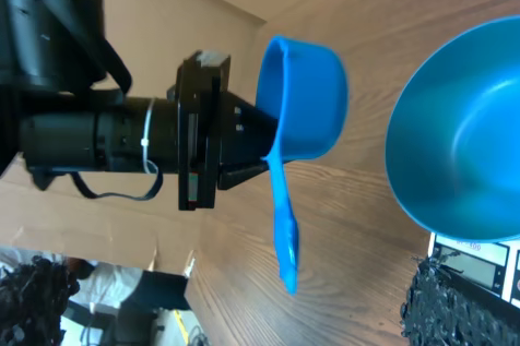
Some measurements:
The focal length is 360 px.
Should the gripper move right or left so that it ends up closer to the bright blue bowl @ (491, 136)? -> right
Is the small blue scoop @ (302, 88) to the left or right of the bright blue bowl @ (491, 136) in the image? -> left
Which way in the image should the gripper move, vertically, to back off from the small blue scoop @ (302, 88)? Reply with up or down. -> down
